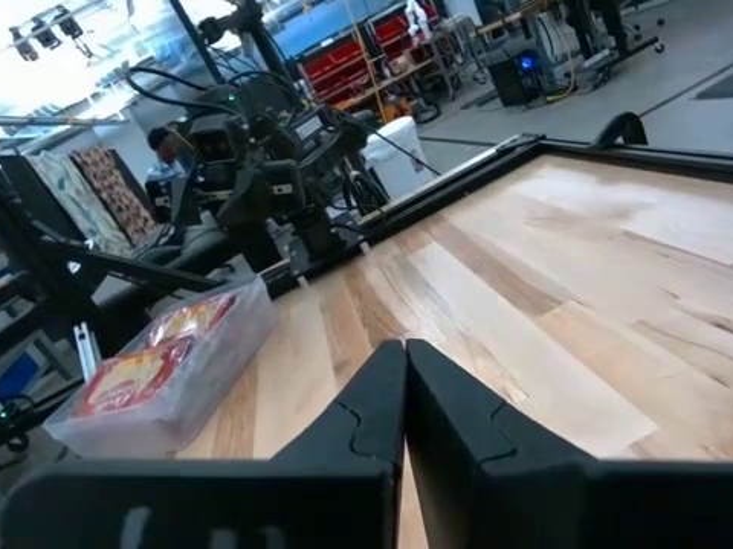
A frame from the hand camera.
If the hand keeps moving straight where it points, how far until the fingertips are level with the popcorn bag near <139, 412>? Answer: ~301 mm.
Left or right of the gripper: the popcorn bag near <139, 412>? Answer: Left.
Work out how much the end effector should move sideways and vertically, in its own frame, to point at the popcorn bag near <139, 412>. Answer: Left 221 mm, then down 233 mm.
